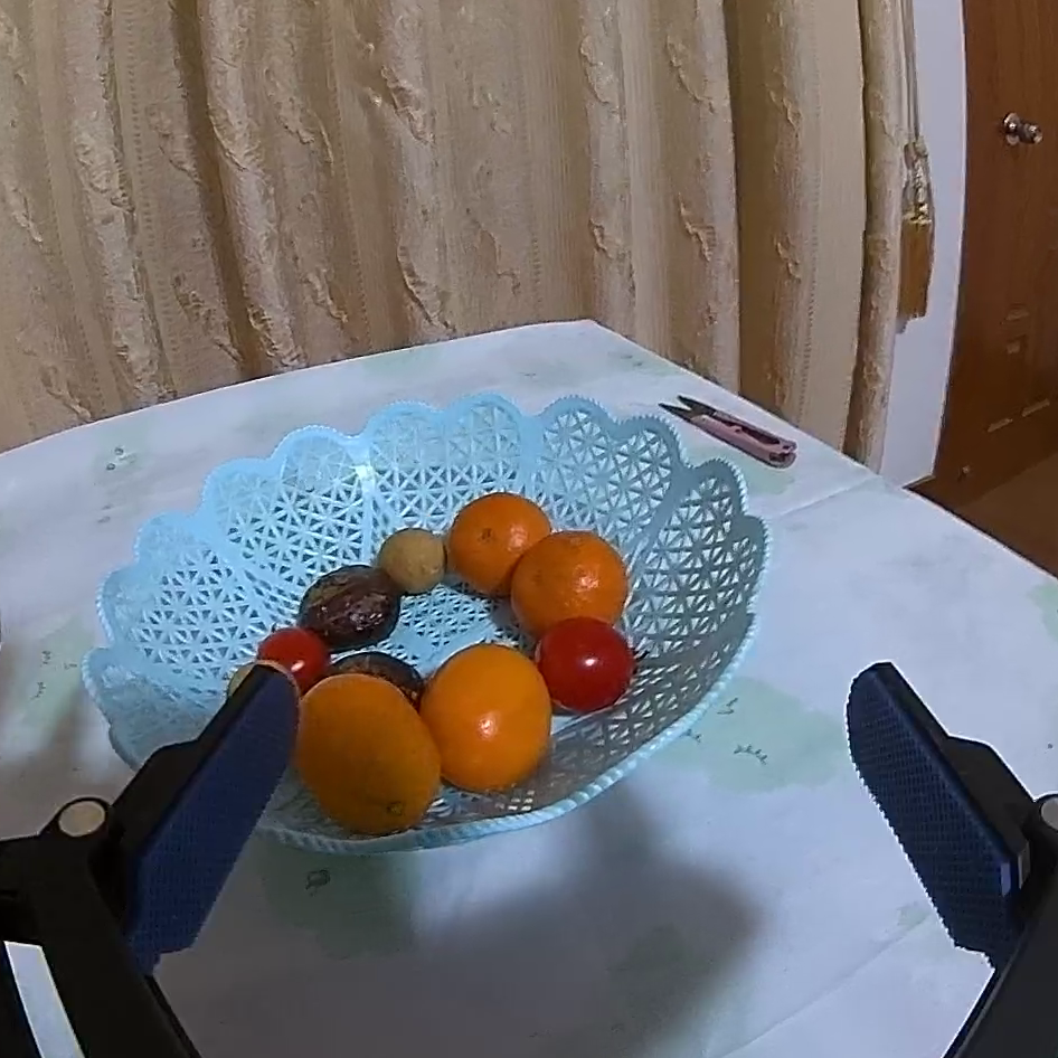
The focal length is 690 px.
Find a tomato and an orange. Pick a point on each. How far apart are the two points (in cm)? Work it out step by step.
Tomato: pixel (583, 658), depth ≈ 19.4 cm
Orange: pixel (365, 754), depth ≈ 14.5 cm
Difference in the image plane ≈ 5.3 cm
Depth difference = 19.4 - 14.5 = 4.9 cm
Total distance = √(difference in the image plane² + depth difference²) = √(5.3² + 4.9²) = 7.2 cm
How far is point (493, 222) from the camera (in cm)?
75.8
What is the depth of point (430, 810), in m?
0.16
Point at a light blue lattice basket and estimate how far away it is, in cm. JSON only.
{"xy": [210, 577], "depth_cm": 23.5}
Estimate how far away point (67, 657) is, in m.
0.24
